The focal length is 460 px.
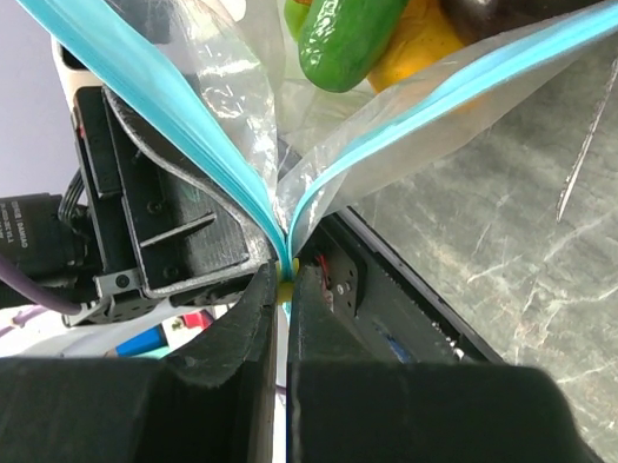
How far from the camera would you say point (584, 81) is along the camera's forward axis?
0.612ft

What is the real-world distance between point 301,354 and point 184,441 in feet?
0.126

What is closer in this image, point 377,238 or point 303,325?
point 303,325

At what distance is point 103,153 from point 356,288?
0.894 feet

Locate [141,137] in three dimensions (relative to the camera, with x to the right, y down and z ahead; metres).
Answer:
(-0.068, -0.038, 0.185)

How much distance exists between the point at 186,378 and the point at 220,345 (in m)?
0.043

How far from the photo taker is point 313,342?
8.5 cm

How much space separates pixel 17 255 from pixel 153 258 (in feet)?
0.315

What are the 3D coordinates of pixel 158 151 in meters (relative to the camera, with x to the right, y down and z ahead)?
(-0.060, -0.032, 0.182)

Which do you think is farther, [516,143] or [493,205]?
[493,205]

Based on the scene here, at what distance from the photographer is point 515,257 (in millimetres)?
250

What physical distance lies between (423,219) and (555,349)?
0.375ft

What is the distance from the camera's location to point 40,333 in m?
0.363

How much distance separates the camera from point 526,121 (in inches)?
8.56

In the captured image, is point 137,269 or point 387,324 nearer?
point 137,269

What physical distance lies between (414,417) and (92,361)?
2.3 cm

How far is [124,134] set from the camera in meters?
0.206

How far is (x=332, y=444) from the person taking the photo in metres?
0.030

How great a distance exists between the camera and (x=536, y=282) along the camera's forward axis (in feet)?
0.792

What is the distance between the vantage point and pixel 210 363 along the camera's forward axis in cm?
7.4

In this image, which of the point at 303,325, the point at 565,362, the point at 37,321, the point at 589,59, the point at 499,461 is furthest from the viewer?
the point at 37,321

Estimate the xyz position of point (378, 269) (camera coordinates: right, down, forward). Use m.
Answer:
(0.059, 0.032, 0.393)

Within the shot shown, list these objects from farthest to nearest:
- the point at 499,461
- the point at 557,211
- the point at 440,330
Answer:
1. the point at 440,330
2. the point at 557,211
3. the point at 499,461
